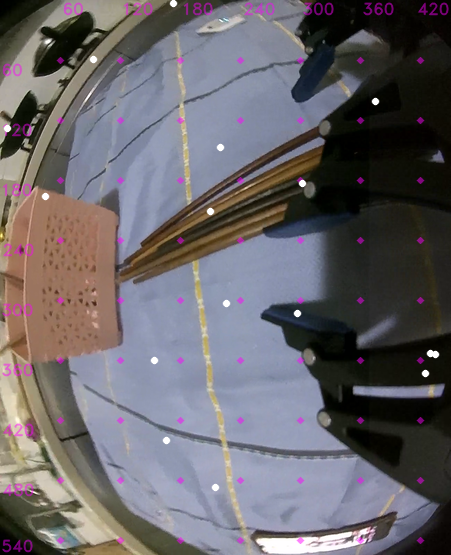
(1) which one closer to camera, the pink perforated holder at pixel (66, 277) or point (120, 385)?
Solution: The pink perforated holder at pixel (66, 277)
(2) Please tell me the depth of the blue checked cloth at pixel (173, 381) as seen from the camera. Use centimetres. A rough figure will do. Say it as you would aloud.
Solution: Sixteen centimetres
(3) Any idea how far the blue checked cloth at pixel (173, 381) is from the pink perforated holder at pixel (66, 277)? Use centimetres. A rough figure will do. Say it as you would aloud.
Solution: Thirteen centimetres
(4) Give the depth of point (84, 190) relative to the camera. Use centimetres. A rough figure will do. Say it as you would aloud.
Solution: Thirty centimetres
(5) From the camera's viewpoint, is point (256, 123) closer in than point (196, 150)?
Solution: Yes
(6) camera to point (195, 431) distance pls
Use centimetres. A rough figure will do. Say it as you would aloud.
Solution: Fifteen centimetres
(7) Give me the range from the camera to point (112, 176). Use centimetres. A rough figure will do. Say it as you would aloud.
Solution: Twenty-four centimetres
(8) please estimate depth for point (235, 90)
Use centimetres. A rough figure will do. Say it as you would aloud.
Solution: Fifteen centimetres
